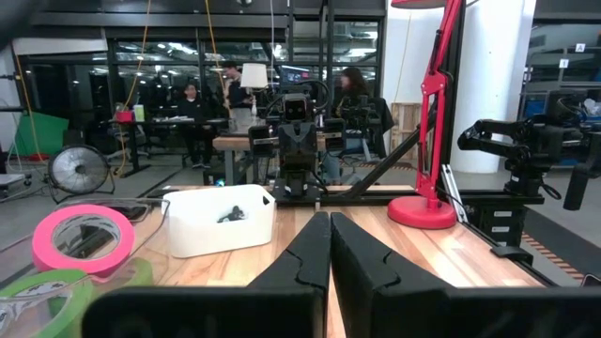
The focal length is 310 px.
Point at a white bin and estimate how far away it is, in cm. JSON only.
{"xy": [201, 236], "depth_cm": 51.3}
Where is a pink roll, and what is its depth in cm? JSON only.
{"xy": [42, 240], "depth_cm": 37.2}
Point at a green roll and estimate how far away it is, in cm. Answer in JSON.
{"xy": [68, 306], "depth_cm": 32.5}
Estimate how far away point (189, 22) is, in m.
4.314
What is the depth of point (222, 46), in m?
4.393
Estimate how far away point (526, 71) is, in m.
4.292
